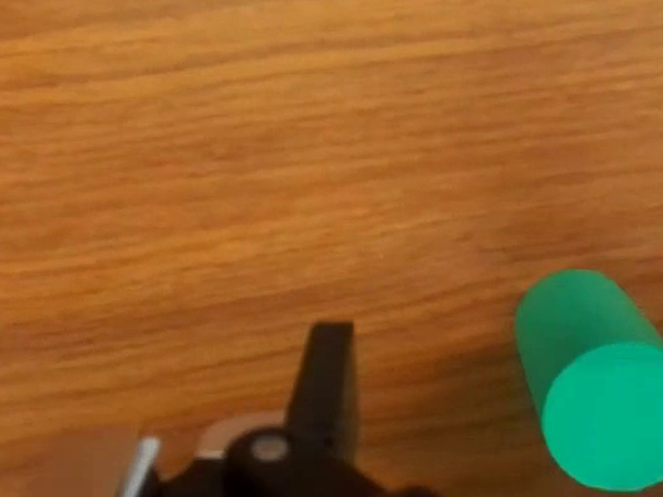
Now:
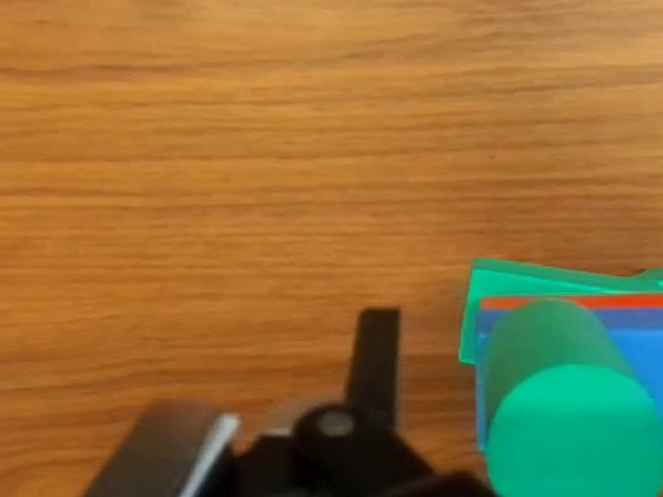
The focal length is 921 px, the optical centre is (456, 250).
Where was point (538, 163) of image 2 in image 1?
out of view
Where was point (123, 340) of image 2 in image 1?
[450, 257]
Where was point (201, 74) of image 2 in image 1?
out of view
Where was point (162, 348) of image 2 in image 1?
[509, 262]
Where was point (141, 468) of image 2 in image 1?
on the gripper
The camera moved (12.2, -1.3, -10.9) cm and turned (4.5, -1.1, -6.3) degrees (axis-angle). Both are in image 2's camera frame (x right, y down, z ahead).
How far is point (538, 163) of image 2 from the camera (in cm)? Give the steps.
Same point in image 1: out of view, so can't triangulate
Depth ≈ 32.2 cm
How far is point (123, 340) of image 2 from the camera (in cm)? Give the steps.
Same point in image 1: (450, 257)
Lens distortion: small
With the camera's turn undone = (450, 257) rotated by (-4.5, 1.1, 6.3) degrees = (463, 330)
Disparity in x = 463 - 123 = 340 px
Pixels from centre = 463 - 456 = 7 px
Depth = (focal length × move right - pixels from centre × move ahead) / disparity = (921 × 12.2 - 7 × (-10.9)) / 340 = (11236.2 - (-76.3)) / 340 = 11312.5 / 340 = 33.3 cm
